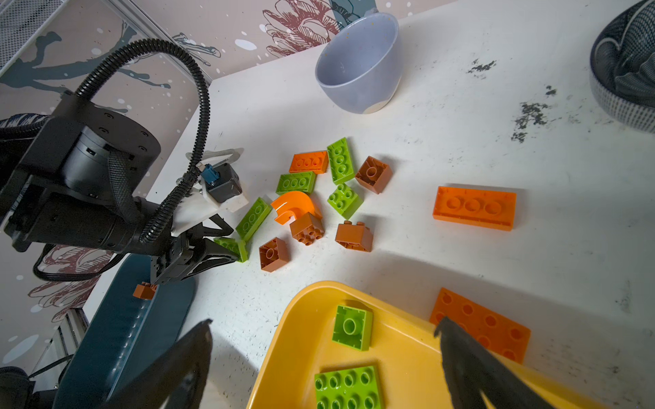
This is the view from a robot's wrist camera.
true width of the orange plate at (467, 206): 3.3 cm
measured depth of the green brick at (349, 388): 20.6 cm
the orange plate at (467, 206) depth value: 22.1 cm
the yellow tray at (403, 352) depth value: 20.5 cm
